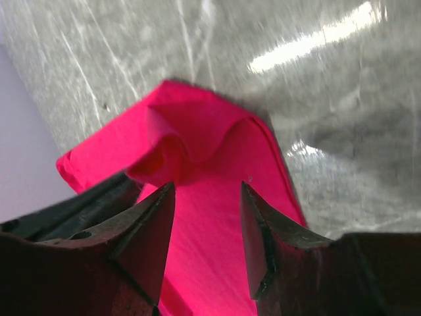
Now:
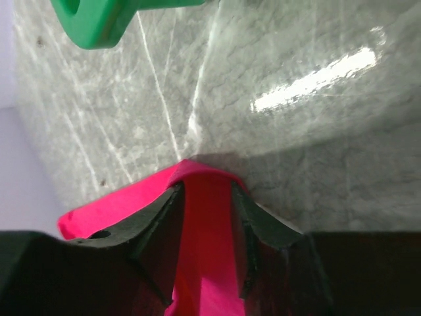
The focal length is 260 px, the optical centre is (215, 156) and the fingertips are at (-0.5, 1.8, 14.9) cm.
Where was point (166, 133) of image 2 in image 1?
[176, 25]
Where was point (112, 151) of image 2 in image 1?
[116, 65]
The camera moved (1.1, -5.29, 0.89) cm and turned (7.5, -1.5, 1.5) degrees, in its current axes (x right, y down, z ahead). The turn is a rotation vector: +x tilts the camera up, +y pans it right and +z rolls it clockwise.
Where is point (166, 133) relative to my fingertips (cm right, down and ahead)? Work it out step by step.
Match in image 1: (176, 25)
Lens distortion: small
Corrected for the turn = (176, 25) rotated by (-7.5, 1.5, -1.5) degrees = (182, 67)
Parallax in y = 67 - 133 = -66 px
Pixels from centre = 67 - 156 = -89 px
Depth = (focal length × move down - pixels from centre × move ahead) / parallax = (260 × (-5.29) - (-89) × 0.89) / (-66) = (-1375.4 - (-79.21)) / (-66) = -1296.19 / (-66) = 19.6 cm
Right of the camera = (x - centre x) × depth / focal length = (166 - 215) × 19.6 / 260 = -3.7 cm
Down from the camera = (y - centre y) × depth / focal length = (133 - 156) × 19.6 / 260 = -1.7 cm
Offset = (right, down, depth) - fingertips = (-3.7, -1.7, 19.6) - (-0.5, 1.8, 14.9) = (-3.2, -3.5, 4.7) cm
Would closing now pinch that exact spot? no
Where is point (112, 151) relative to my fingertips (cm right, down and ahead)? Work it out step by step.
Match in image 1: (116, 65)
Lens distortion: small
Corrected for the turn = (116, 65) rotated by (-7.5, 1.5, -1.5) degrees = (125, 105)
Parallax in y = 105 - 151 = -46 px
Pixels from centre = 105 - 156 = -51 px
Depth = (focal length × move down - pixels from centre × move ahead) / parallax = (260 × (-5.29) - (-51) × 0.89) / (-46) = (-1375.4 - (-45.39)) / (-46) = -1330.01 / (-46) = 28.9 cm
Right of the camera = (x - centre x) × depth / focal length = (112 - 215) × 28.9 / 260 = -11.4 cm
Down from the camera = (y - centre y) × depth / focal length = (151 - 156) × 28.9 / 260 = -0.6 cm
Offset = (right, down, depth) - fingertips = (-11.4, -0.6, 28.9) - (-0.5, 1.8, 14.9) = (-10.9, -2.4, 14.0) cm
Would closing now pinch that exact spot? no
